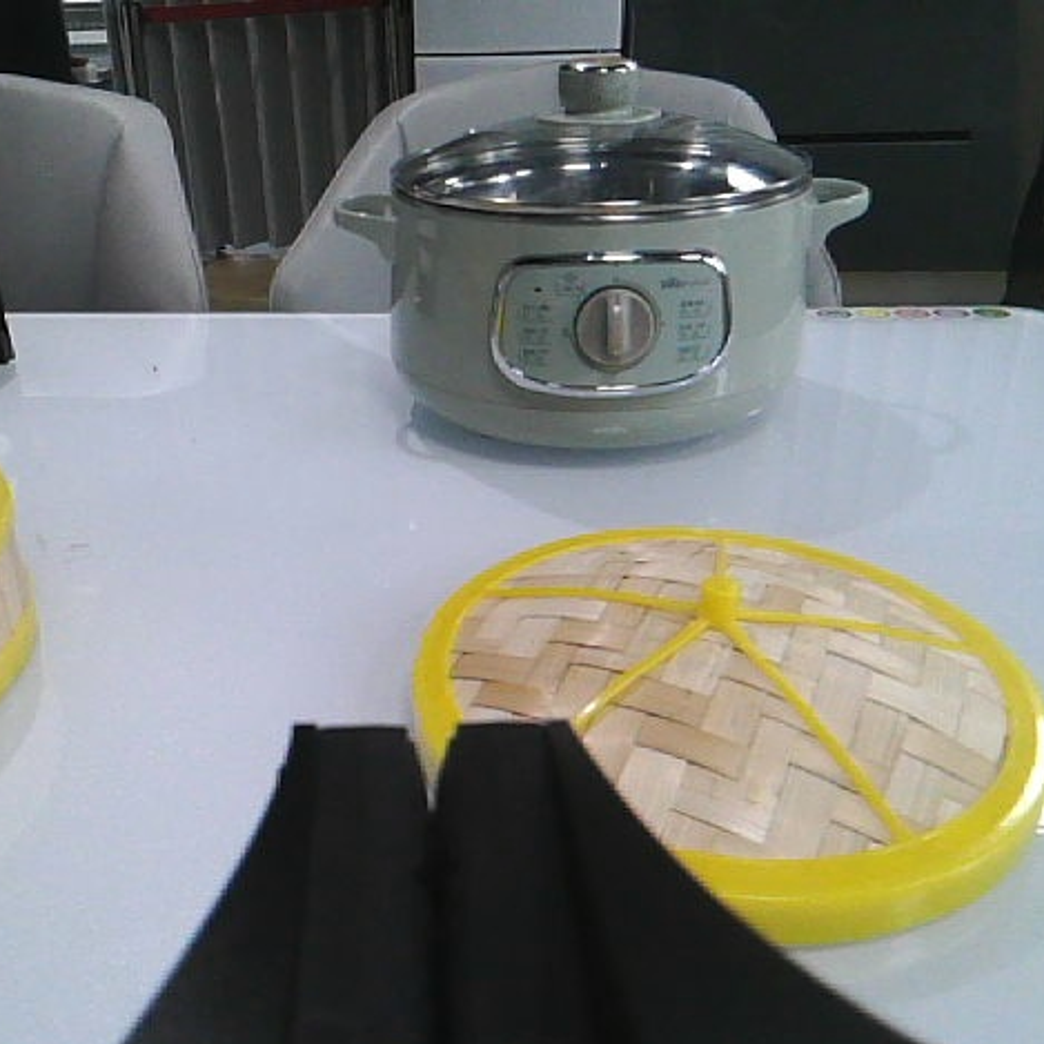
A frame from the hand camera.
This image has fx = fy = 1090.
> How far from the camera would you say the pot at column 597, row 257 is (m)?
0.539 meters
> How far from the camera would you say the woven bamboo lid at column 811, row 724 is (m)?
0.349 meters
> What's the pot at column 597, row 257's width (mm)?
251 millimeters
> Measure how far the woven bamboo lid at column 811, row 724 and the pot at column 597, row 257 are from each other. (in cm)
27.2 centimeters
